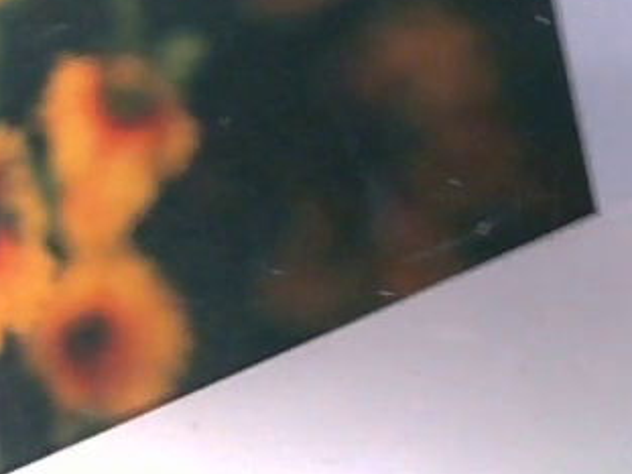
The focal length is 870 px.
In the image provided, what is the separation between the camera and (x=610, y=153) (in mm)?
134

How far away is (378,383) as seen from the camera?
0.146 metres

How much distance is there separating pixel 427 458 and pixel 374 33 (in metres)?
0.070

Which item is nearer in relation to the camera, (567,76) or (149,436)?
(567,76)

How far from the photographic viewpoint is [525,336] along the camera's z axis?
0.139 metres

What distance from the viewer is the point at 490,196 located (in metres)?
0.139

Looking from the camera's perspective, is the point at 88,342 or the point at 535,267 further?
the point at 88,342

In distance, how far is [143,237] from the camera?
15.6 centimetres

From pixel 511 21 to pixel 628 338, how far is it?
2.06 inches

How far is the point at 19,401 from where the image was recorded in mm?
164

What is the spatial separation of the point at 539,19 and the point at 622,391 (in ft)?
0.193

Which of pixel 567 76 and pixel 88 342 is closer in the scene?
pixel 567 76

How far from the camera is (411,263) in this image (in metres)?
0.142

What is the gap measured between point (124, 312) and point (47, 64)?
4.9cm

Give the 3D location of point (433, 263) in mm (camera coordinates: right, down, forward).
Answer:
(19, 4, 142)

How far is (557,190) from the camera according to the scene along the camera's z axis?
136 mm

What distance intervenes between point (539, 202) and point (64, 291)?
8.6cm

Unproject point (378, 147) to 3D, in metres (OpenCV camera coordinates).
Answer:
(0.010, -0.015, 0.144)

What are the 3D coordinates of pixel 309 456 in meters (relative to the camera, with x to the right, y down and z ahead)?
(-0.001, 0.036, 0.149)

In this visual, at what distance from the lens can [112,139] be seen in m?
0.158
